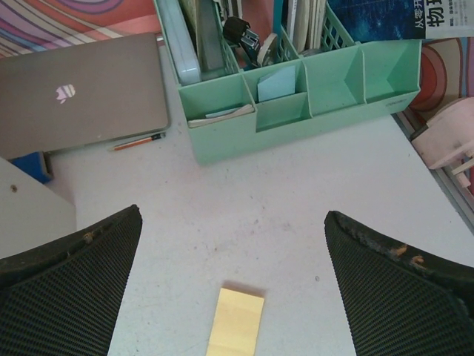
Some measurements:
How far am I from the yellow sticky note, measured at the fingertips?
0.230 metres
